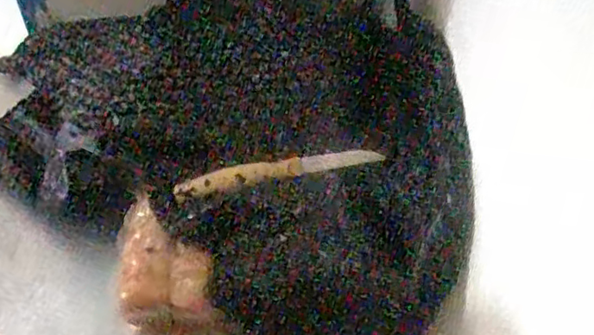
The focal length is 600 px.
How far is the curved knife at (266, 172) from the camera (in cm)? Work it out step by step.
Edges: (173, 192), (374, 151)
True size parallel to the image plane ≈ 15.4 cm
Size in pixels = sqrt((374 - 173)^2 + (192 - 151)^2) = 205 px
Distance from the camera = focal length * true size / size in pixels = 600 * 15.4 / 205 = 45.1 cm
